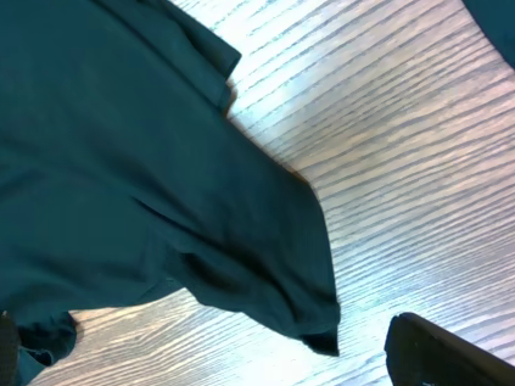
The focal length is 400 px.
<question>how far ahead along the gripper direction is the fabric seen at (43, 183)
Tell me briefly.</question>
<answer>About 227 millimetres.</answer>
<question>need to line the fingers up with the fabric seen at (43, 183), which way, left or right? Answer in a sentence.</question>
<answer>It's left for the fabric seen at (43, 183).</answer>
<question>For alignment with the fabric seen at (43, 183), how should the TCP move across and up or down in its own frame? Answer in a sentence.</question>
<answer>It's 132 millimetres to the left and 61 millimetres down.</answer>
